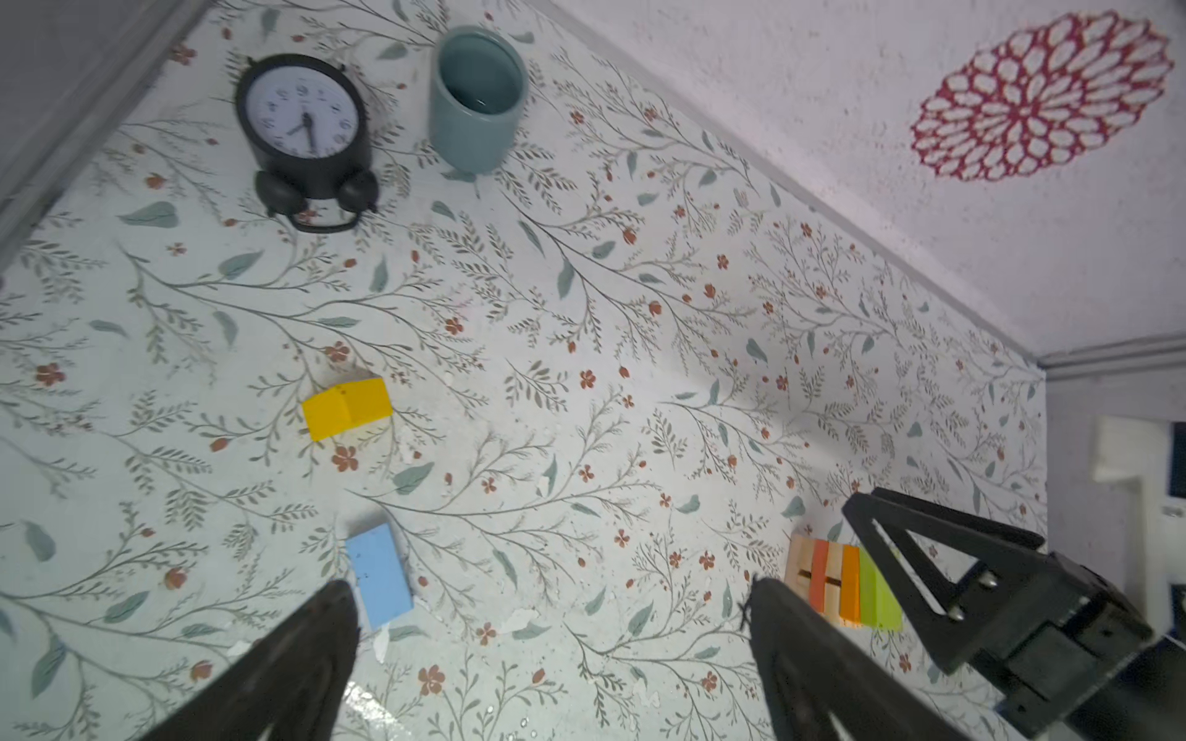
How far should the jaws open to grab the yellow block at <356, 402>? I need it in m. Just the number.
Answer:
0.030
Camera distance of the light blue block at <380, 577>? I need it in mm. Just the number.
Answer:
292
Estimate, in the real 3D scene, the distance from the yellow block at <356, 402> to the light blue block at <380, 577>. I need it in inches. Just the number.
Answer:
4.6
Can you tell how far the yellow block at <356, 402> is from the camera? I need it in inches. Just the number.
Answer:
11.7
